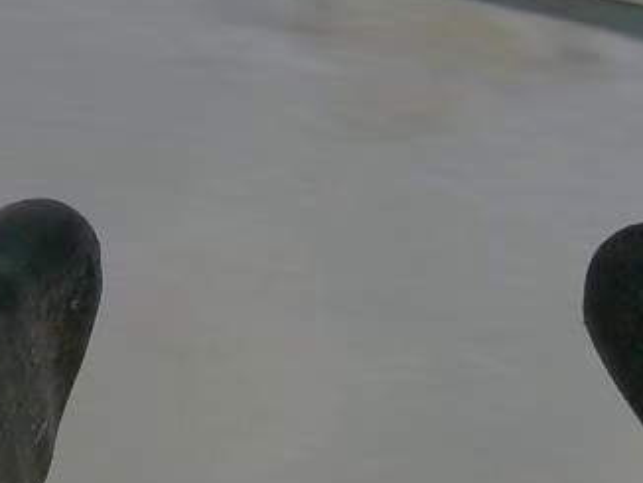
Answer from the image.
Query: Is the separation between point 381,359 and the camera under 12 centimetres? True or false?
Result: False.
Query: Work out how far point 223,267 is from point 20,271.
Result: 19 centimetres.
Query: In three-dimensional space, how far apart are point 425,294 and point 154,36?
Result: 13 centimetres.
Query: How much more distant from the viewpoint is point 425,294 than point 20,271?
Result: 21 centimetres.
Query: How far into the scene is point 326,109, counting from the camera?
Result: 24 centimetres.
Query: Tell me the distance between the camera and point 154,36.
Result: 22 centimetres.
